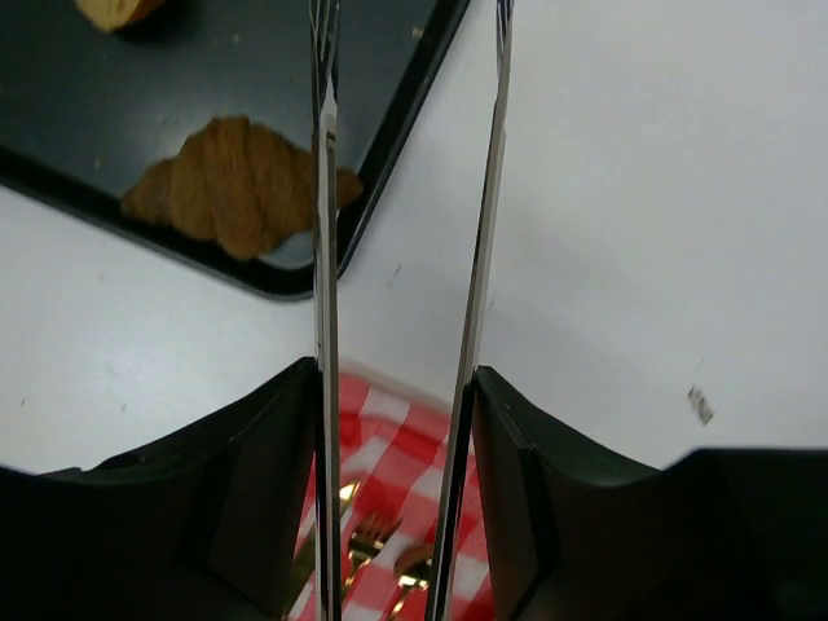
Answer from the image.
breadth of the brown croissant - 7.9 cm
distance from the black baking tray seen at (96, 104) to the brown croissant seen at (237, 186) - 10.6 cm
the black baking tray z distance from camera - 27.1 cm
